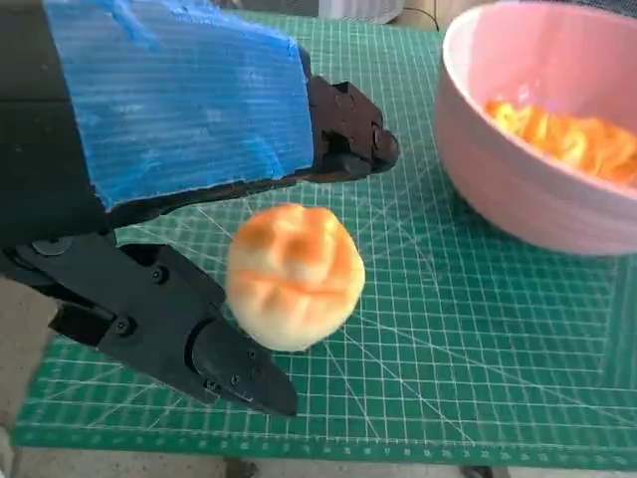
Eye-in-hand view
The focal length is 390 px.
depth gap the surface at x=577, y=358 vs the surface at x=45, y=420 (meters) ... 0.041
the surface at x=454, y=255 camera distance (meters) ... 0.251
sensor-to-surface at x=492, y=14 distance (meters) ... 0.264
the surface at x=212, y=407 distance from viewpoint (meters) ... 0.186
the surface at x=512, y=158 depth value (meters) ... 0.183
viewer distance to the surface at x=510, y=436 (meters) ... 0.190
